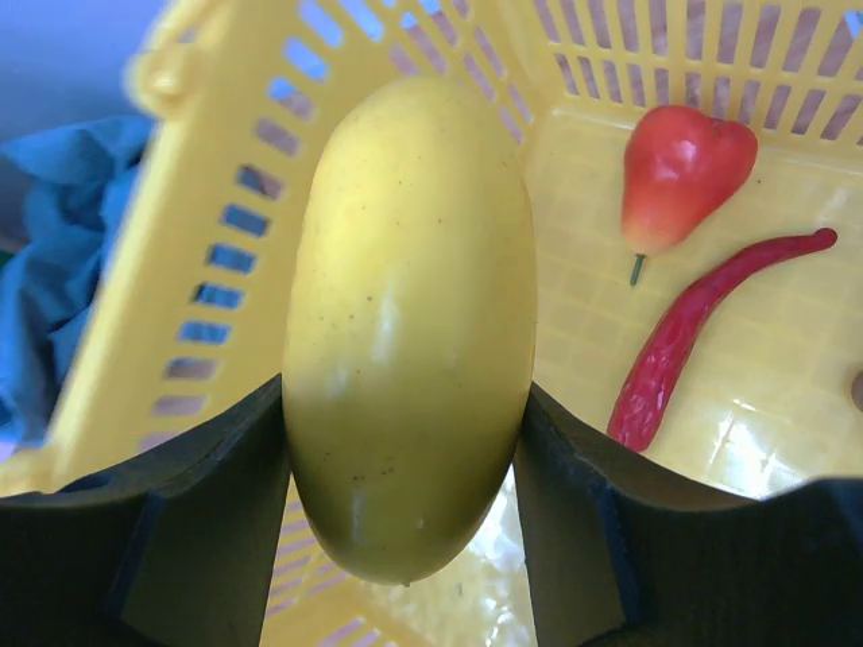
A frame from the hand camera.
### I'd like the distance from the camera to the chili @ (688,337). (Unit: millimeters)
284 mm

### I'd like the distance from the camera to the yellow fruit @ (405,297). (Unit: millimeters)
98 mm

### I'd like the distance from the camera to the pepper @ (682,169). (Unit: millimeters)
269 mm

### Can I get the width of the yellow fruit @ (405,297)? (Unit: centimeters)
5.4 cm

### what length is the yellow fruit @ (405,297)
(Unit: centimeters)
11.2 cm

